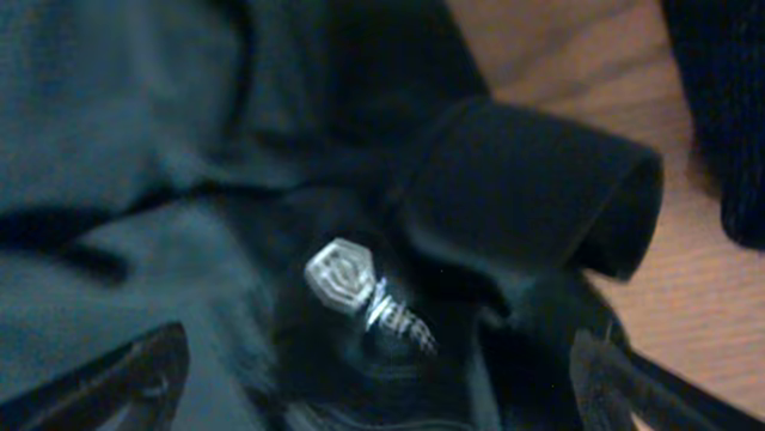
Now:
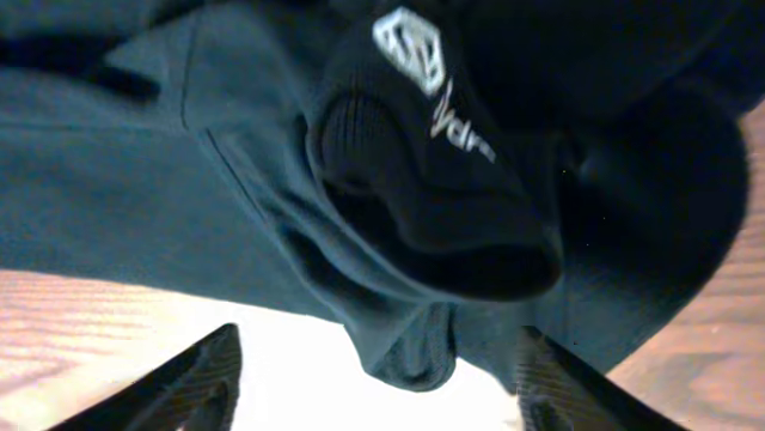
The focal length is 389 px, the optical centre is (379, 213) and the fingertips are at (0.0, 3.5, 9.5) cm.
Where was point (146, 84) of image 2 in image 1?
[123, 260]
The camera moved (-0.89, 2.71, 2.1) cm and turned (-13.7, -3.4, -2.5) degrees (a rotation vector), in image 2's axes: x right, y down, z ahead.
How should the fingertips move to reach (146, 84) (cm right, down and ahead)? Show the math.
Same point in image 1: (123, 260)
Lens distortion: small
Without the rotation = (123, 260) rotated by (13.7, 3.4, 2.5) degrees = (154, 156)
Disparity in y = 156 - 84 = 72 px
Pixels from centre = 156 - 213 = -57 px
Depth = (focal length * move down - pixels from centre * move ahead) / disparity = (389 * 2.71 - (-57) * 2.1) / 72 = (1054.19 - (-119.7)) / 72 = 1173.89 / 72 = 16.3 cm
Right of the camera = (x - centre x) * depth / focal length = (146 - 379) * 16.3 / 389 = -9.8 cm
Down from the camera = (y - centre y) * depth / focal length = (84 - 213) * 16.3 / 389 = -5.4 cm
Offset = (right, down, depth) - fingertips = (-9.8, -5.4, 16.3) - (0.0, 3.5, 9.5) = (-9.8, -8.9, 6.8) cm
Between the fingers? no
